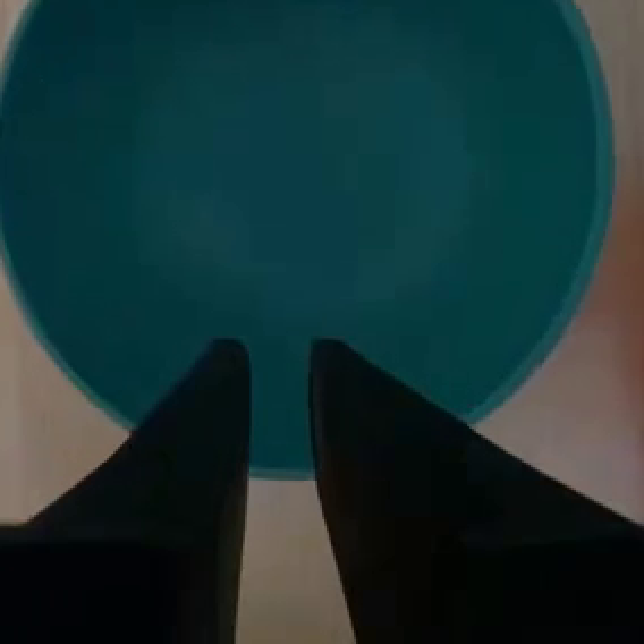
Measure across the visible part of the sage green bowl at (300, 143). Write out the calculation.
Actual size ≈ 14.9 cm
Opposite edges: (3, 251), (592, 54)
Size in pixels = √((592 - 3)² + (251 - 54)²) = 621 px
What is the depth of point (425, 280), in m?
0.216
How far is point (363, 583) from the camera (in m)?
0.081
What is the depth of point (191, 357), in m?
0.214
